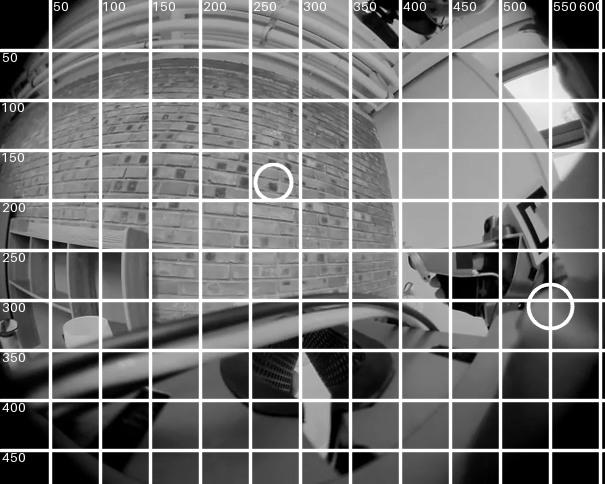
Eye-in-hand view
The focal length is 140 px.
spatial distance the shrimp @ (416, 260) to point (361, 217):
723 millimeters
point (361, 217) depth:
800 millimeters
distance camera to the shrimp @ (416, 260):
132 millimeters
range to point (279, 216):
571 millimeters
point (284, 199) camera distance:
589 millimeters
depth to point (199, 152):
443 millimeters
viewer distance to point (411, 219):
888 millimeters
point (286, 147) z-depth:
621 millimeters
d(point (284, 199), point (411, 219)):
930 millimeters
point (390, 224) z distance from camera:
953 millimeters
